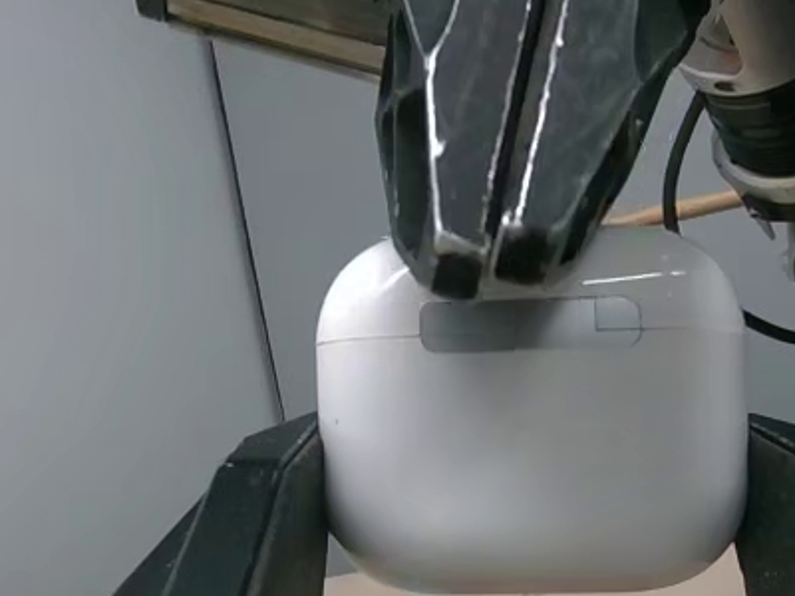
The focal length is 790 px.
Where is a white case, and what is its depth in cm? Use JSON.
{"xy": [529, 418], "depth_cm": 8.5}
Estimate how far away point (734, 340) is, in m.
0.088
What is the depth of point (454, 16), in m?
0.069
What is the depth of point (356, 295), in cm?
8.6
